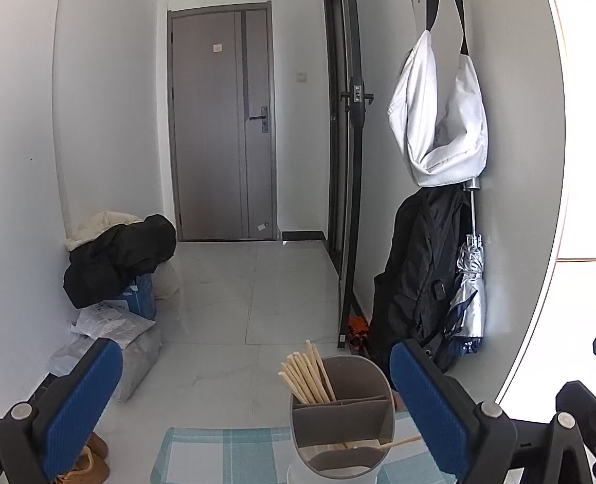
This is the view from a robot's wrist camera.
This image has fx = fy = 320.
Q: How far does the spot at <376, 76> sit from the spot at <362, 12>, in millimetres?
A: 346 mm
Q: So how much further back is the spot at <369, 98> than the black coat seen at <419, 285>, then, in millimetres?
A: 414 mm
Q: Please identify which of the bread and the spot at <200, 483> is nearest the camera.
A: No bread in view
Q: How much further from the lens than the umbrella seen at <469, 294> is the spot at <133, 230>, in millimetres?
A: 589 mm
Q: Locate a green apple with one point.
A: Not in frame
Q: Which is more close to camera, the spot at <259, 150> or the grey-and-white utensil holder?
A: The grey-and-white utensil holder
